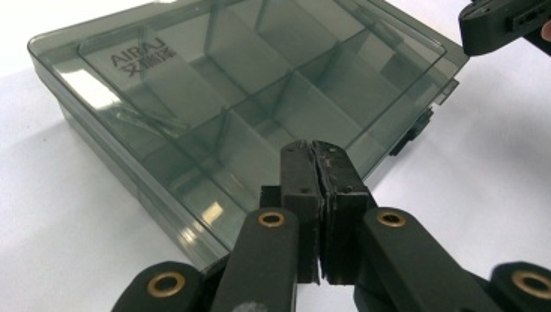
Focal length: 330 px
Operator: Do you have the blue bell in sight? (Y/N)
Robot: N
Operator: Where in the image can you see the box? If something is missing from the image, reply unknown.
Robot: (x=245, y=83)
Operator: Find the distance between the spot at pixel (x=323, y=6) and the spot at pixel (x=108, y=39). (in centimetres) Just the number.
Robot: 14.8
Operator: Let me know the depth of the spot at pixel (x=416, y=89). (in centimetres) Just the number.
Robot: 20.2
